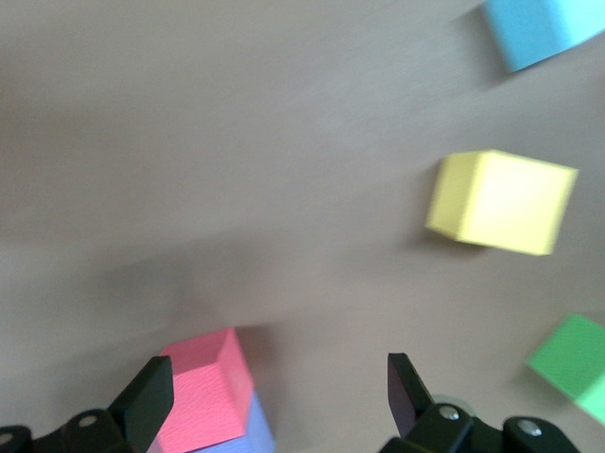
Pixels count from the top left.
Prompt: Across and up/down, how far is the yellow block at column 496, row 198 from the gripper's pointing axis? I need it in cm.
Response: Shift 14.2 centimeters right and 7.0 centimeters up.

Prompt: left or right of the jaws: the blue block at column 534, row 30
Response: Looks like right.

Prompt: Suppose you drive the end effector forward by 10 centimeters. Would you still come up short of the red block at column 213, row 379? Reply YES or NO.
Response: NO

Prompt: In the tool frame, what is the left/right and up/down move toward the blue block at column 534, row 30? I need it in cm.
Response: It's 17.1 centimeters right and 18.6 centimeters up.

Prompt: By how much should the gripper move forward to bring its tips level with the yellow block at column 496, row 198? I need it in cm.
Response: Still 9.0 centimeters.

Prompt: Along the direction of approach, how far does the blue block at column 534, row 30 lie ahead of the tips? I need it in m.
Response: Still 0.108 meters.

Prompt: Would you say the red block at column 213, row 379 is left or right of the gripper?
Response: For the red block at column 213, row 379, it's left.

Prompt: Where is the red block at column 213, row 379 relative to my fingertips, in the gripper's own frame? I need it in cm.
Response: Go 5.1 centimeters left, 5.5 centimeters down and 8.1 centimeters forward.

